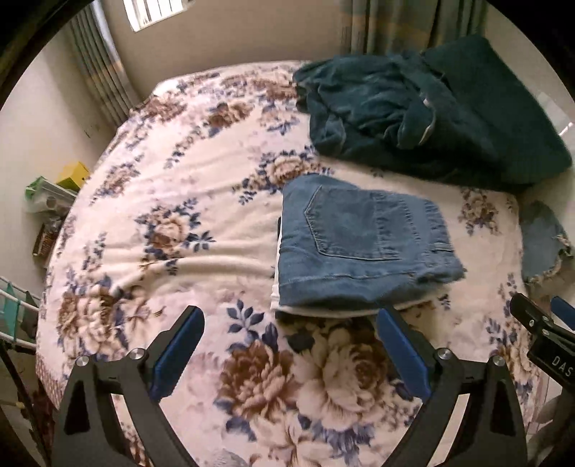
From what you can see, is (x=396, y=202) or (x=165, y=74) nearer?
(x=396, y=202)

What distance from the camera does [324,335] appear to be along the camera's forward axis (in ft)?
1.143

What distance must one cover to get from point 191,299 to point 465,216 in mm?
681

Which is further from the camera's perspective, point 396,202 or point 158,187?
point 158,187

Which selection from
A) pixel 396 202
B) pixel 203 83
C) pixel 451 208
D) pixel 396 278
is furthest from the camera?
pixel 203 83

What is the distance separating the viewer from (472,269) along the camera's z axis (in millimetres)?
382

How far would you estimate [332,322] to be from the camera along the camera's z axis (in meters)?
0.361

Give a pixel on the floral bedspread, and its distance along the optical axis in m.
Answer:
(179, 179), 0.516 m

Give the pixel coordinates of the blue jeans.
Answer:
[359, 247]

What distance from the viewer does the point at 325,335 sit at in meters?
0.348

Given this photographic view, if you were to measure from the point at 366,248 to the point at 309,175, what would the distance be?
167 millimetres

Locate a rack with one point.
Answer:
(14, 312)

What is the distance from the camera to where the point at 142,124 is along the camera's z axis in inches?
27.33

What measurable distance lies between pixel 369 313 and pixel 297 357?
0.139 metres

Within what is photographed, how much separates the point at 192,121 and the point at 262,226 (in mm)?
534

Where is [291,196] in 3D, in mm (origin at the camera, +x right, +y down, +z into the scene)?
(4, -76, 353)

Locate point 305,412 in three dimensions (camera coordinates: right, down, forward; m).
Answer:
(0.027, 0.283, 0.286)

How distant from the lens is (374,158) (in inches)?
19.28

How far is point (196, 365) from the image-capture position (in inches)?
12.72

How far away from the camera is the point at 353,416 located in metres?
0.277
